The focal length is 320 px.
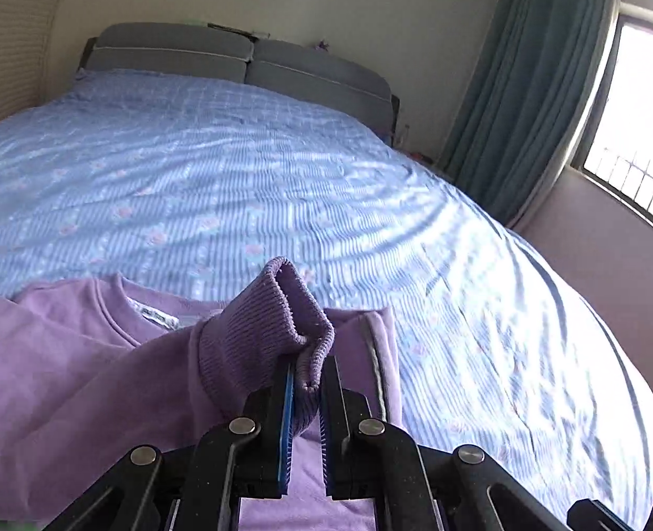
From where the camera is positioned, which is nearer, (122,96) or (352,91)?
(122,96)

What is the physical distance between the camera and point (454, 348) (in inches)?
12.66

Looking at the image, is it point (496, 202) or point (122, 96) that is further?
point (496, 202)

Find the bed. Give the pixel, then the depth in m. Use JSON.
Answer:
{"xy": [363, 189], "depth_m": 0.657}

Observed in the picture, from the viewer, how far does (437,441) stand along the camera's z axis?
21.5 cm

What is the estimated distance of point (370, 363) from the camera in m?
0.212

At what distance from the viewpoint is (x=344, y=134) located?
49.64 inches

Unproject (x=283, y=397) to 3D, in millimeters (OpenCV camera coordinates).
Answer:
(-11, 35, 81)

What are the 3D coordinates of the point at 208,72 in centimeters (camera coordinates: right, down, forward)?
(-57.9, -99.3, 134.7)

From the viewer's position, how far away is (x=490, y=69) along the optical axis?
1742mm

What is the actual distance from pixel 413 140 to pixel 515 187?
902mm

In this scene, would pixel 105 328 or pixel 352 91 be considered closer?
pixel 105 328

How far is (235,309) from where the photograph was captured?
0.388ft

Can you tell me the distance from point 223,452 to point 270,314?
0.056 meters

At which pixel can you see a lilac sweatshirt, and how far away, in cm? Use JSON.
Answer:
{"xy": [63, 389], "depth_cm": 12.7}

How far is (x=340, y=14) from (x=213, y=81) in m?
1.044

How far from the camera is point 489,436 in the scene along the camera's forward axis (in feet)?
0.768

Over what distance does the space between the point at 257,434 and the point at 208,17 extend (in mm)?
2151

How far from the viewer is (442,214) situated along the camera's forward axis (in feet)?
2.387
